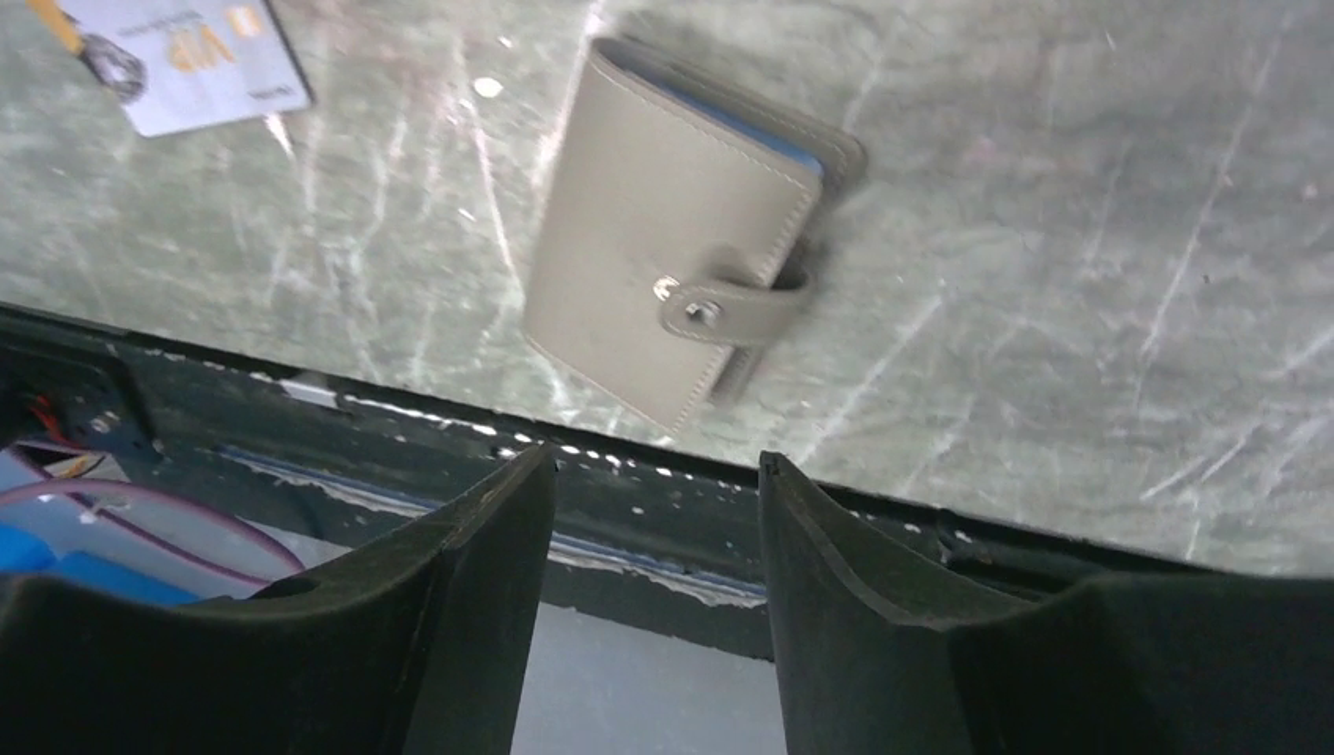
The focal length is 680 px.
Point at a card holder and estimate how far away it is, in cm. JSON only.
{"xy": [645, 235], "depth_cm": 20.1}
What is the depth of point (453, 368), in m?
0.285
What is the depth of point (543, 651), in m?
0.396
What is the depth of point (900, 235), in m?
0.199
